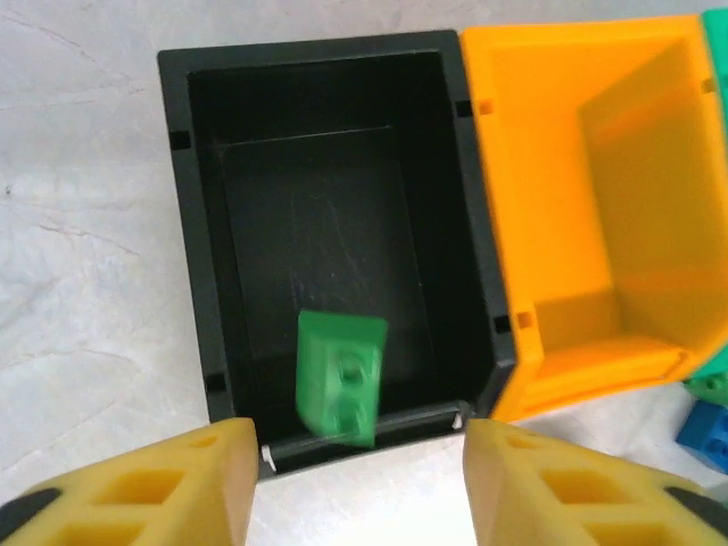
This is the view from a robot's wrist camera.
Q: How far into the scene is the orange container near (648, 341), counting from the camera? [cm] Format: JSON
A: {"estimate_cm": 25.0}
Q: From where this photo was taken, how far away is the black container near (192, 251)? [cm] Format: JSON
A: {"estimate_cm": 16.1}
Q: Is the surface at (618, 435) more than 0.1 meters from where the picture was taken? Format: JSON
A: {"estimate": true}
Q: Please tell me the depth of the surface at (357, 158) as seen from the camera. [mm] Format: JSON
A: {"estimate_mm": 252}
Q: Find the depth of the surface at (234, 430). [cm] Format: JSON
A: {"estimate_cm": 8.2}
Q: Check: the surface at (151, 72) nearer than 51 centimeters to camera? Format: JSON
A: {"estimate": true}
